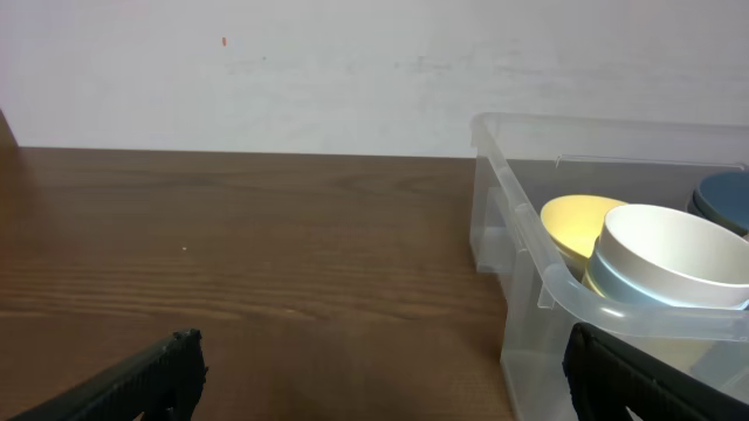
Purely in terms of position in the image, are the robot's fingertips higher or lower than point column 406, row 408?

Higher

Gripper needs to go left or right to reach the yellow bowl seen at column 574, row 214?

Right

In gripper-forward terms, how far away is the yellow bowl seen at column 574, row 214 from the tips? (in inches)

About 10.1 in

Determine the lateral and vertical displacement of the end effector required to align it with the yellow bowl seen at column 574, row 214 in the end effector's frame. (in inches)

7.5 in to the right; 3.6 in down

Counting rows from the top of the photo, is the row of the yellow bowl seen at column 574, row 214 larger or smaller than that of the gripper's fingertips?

Smaller

